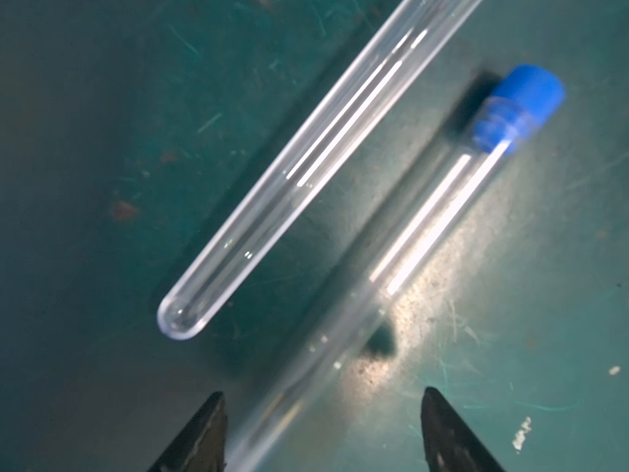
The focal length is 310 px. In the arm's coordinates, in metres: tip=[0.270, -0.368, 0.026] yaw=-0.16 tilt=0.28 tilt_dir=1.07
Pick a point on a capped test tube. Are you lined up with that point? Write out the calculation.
Capped test tube: at (413, 246)
Spot straight below the gripper: (322, 359)
Error right in the image: about 0.029 m
Error up in the image: about 0.037 m
Image right, in the arm's axes = (cos(yaw), sin(yaw)) = (cos(-0.16), sin(-0.16)) = (0.987, -0.159)
Image up, in the arm's axes = (-sin(yaw), cos(yaw)) = (0.159, 0.987)
Move = error right * image right + error up * image up = 0.029 * (0.987, -0.159) + 0.037 * (0.159, 0.987) = (0.035, 0.032) m
Target = tip + move = (0.270, -0.368) + (0.035, 0.032) = (0.305, -0.336) m
Distance to move = sqrt(0.035^2 + 0.032^2) = 0.047 m
Lined up (within 0.02 m)? 0.047 >= 0.02, so no
